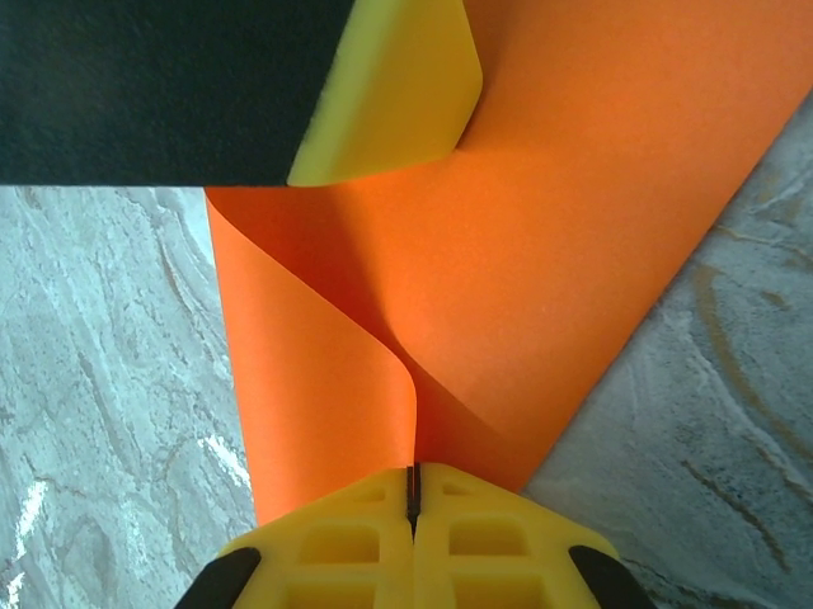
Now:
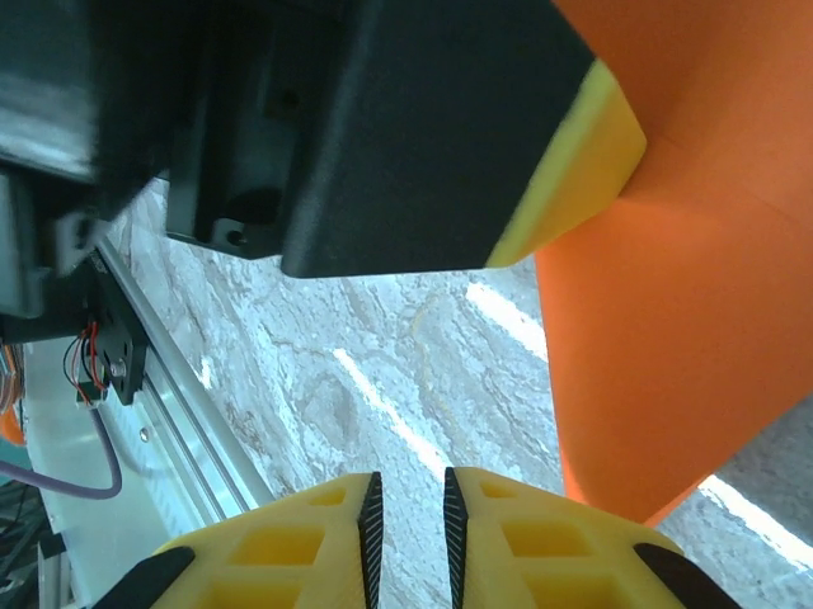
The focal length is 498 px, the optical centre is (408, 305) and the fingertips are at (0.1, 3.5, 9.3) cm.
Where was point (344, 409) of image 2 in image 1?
[104, 558]
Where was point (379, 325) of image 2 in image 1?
[136, 466]
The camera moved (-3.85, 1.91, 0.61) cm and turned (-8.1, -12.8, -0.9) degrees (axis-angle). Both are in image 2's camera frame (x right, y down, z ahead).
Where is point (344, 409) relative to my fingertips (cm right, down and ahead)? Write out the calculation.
Same point in image 1: (104, 558)
Lens distortion: small
Corrected for the turn = (104, 558) rotated by (8.1, 12.8, 0.9) degrees = (249, 452)
Disparity in x = 249 - 344 = -95 px
Pixels from centre = 249 - 408 = -159 px
Depth = (focal length · move right - pixels from centre · move ahead) / disparity = (498 · (-3.85) - (-159) · 0.61) / (-95) = (-1917.3 - (-96.99)) / (-95) = -1820.31 / (-95) = 19.2 cm
Right of the camera = (x - centre x) · depth / focal length = (344 - 408) · 19.2 / 498 = -2.5 cm
Down from the camera = (y - centre y) · depth / focal length = (409 - 305) · 19.2 / 498 = 4.0 cm
Offset = (right, down, depth) - fingertips = (-2.5, 4.0, 19.2) - (0.1, 3.5, 9.3) = (-2.6, 0.5, 9.9) cm
Between the fingers? no
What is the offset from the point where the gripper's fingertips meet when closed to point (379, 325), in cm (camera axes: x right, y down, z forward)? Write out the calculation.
Same point in image 1: (136, 466)
Lens distortion: small
Corrected for the turn = (136, 466) rotated by (8.1, 12.8, 0.9) degrees = (271, 378)
Disparity in x = 271 - 379 = -108 px
Pixels from centre = 271 - 408 = -137 px
Depth = (focal length · move right - pixels from centre · move ahead) / disparity = (498 · (-3.85) - (-137) · 0.61) / (-108) = (-1917.3 - (-83.57)) / (-108) = -1833.73 / (-108) = 17.0 cm
Right of the camera = (x - centre x) · depth / focal length = (379 - 408) · 17.0 / 498 = -1.0 cm
Down from the camera = (y - centre y) · depth / focal length = (325 - 305) · 17.0 / 498 = 0.7 cm
Offset = (right, down, depth) - fingertips = (-1.0, 0.7, 17.0) - (0.1, 3.5, 9.3) = (-1.1, -2.8, 7.7) cm
Between the fingers? no
